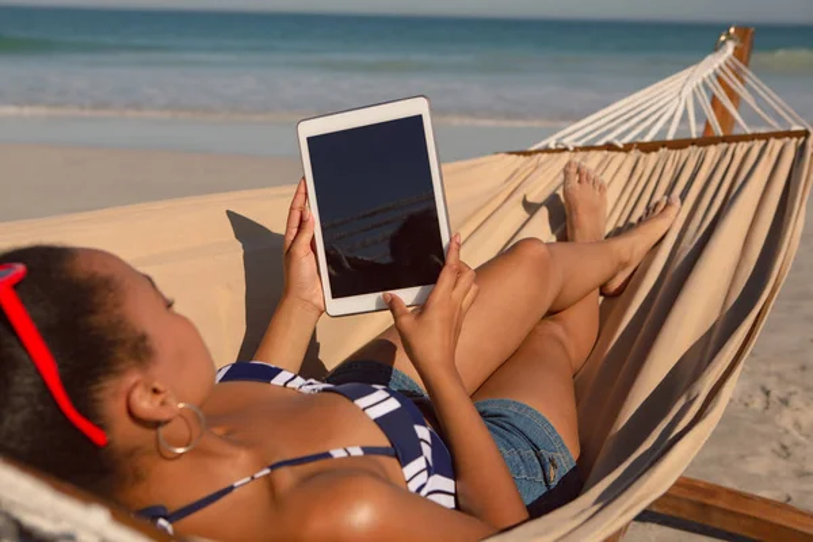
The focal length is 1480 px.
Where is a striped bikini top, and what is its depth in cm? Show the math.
Pixel: (378, 408)
Opposite edges: (137, 514), (438, 438)
Apparent size = √((438 − 137)² + (514 − 438)²) = 310 px
Physical size ≈ 32.2 cm
Distance from the camera = focal length × physical size ÷ apparent size = 1480 × 32.2 ÷ 310 = 153.7 cm
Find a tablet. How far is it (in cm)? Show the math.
Pixel: (374, 205)
Opposite edges: (371, 107), (380, 308)
Apparent size = √((380 − 371)² + (308 − 107)²) = 201 px
Physical size ≈ 23.5 cm
Distance from the camera = focal length × physical size ÷ apparent size = 1480 × 23.5 ÷ 201 = 173.0 cm
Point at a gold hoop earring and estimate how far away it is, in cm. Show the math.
Pixel: (193, 441)
Opposite edges: (168, 450), (202, 411)
Apparent size = √((202 − 168)² + (450 − 411)²) = 52 px
Physical size ≈ 4.7 cm
Distance from the camera = focal length × physical size ÷ apparent size = 1480 × 4.7 ÷ 52 = 133.8 cm
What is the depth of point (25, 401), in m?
1.24
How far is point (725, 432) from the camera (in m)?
2.41
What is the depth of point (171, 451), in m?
1.35
